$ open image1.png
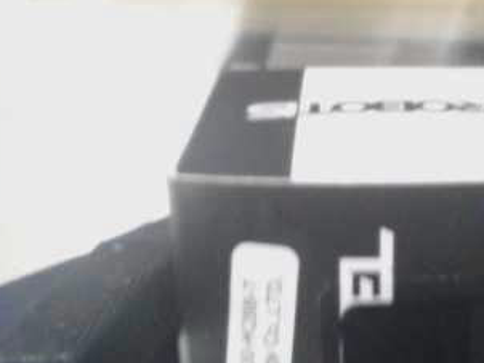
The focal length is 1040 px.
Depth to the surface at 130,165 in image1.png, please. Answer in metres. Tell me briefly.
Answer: Estimated at 0.351 m.
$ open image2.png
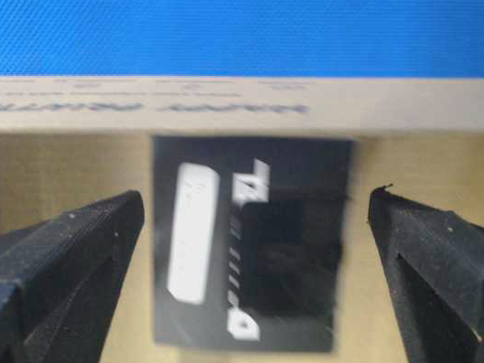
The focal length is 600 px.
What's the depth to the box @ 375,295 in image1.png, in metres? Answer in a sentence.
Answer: That's 0.122 m.
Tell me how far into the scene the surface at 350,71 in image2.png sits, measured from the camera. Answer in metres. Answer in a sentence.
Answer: I'd say 0.176 m.
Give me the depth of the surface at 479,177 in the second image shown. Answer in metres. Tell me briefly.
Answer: Approximately 0.188 m.
